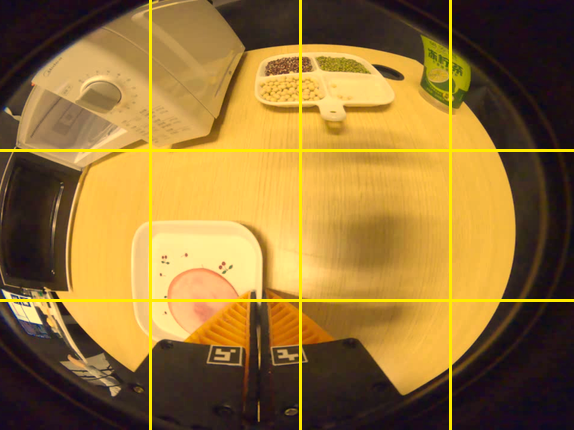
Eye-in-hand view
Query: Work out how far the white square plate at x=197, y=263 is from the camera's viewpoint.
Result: around 160 millimetres
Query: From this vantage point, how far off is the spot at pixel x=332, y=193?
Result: around 161 millimetres
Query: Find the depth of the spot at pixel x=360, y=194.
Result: around 156 millimetres
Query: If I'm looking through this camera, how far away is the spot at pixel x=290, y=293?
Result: around 148 millimetres
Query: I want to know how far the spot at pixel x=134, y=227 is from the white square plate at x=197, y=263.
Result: around 120 millimetres
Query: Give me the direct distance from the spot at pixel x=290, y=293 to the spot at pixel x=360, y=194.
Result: around 111 millimetres
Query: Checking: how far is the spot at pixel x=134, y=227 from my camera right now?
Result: around 190 millimetres
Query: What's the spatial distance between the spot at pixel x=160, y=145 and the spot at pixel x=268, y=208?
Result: around 154 millimetres
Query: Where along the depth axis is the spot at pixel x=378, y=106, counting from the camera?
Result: around 171 millimetres
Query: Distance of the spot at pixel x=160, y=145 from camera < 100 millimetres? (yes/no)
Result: no
